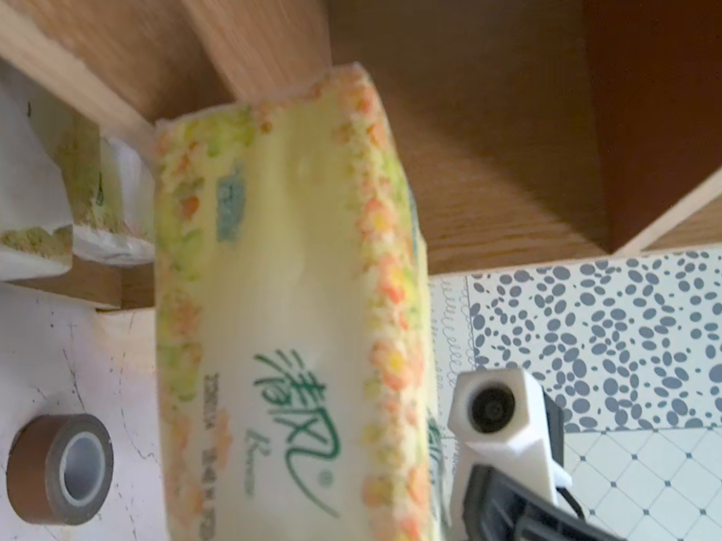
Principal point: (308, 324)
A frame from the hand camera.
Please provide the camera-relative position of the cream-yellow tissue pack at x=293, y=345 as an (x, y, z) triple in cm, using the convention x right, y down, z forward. (-0.1, 0.3, 7.2)
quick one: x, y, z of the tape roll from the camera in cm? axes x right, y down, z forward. (-12.9, 6.4, 28.5)
